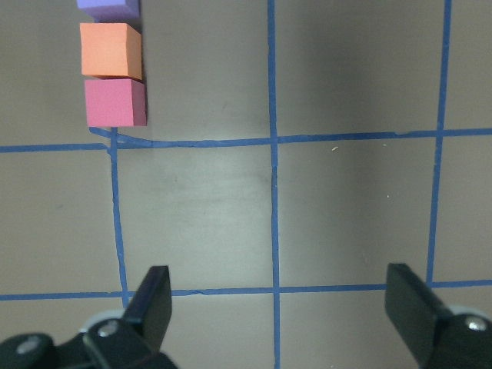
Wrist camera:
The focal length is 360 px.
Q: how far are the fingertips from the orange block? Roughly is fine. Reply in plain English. Close to 400 mm.
